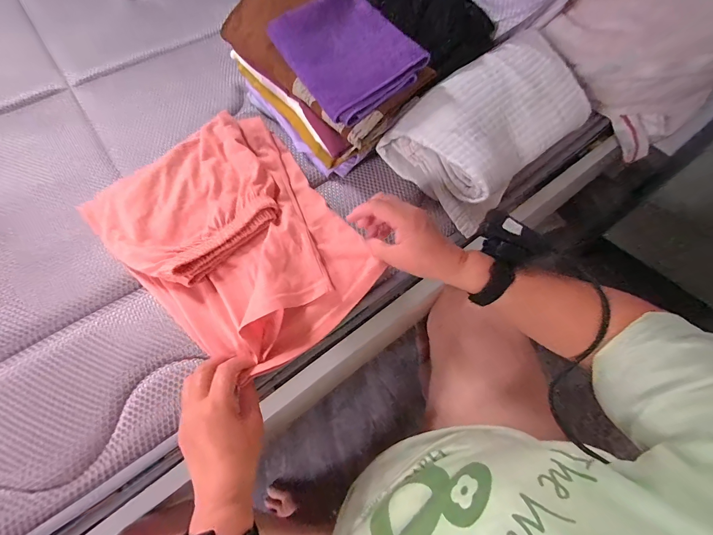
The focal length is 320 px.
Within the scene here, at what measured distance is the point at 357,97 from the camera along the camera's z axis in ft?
1.263

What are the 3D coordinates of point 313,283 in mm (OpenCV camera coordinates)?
(-53, 20, 399)

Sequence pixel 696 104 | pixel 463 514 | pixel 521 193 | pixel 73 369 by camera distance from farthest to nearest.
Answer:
pixel 696 104 → pixel 521 193 → pixel 73 369 → pixel 463 514

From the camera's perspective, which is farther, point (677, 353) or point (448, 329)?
point (448, 329)

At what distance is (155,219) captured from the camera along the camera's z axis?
425 mm

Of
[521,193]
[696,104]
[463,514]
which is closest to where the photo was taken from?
[463,514]

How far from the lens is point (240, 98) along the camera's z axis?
22.19 inches

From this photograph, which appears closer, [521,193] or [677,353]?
[677,353]

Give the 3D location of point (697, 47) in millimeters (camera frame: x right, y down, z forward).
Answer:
(465, -301, 443)

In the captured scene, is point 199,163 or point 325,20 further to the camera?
point 199,163

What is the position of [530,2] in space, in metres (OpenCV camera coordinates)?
(0.224, -0.342, 0.419)

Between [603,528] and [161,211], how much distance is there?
52.8cm

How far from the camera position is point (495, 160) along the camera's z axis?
40.4 cm

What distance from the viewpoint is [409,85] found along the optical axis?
40.1cm

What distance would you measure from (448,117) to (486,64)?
0.357 ft

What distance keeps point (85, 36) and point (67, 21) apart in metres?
0.036

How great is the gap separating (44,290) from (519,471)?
570 millimetres

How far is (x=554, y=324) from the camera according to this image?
36.7 centimetres

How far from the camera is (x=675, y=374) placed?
0.254m

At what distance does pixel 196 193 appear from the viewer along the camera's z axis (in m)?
0.447

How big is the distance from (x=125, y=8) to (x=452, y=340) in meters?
0.948

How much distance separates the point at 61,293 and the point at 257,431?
32.9 centimetres

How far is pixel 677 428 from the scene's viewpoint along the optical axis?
0.231 metres
